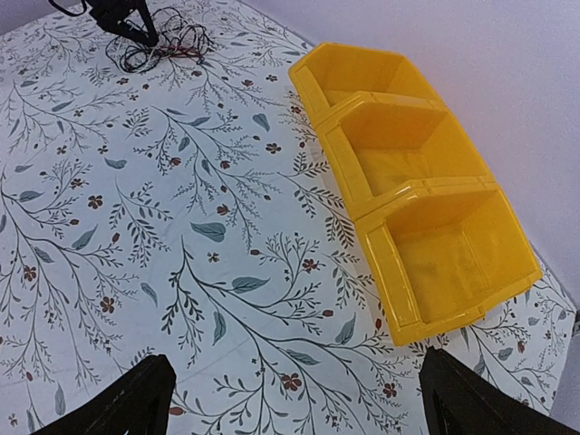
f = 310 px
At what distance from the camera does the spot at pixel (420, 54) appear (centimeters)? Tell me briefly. Roughly 40.1 cm.
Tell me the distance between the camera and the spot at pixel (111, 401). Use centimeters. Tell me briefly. Somewhere near 6.2 cm.
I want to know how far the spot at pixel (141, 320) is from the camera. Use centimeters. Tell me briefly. Approximately 22.0 cm.
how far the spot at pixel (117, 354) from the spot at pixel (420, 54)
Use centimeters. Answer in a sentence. That's roughly 52.8 cm.
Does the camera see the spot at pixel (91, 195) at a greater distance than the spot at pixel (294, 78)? Nope.
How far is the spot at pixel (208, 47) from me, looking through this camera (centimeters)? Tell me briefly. Estimated at 43.0 cm.
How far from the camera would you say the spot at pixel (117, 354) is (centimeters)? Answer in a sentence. It's roughly 19.9 cm from the lens.
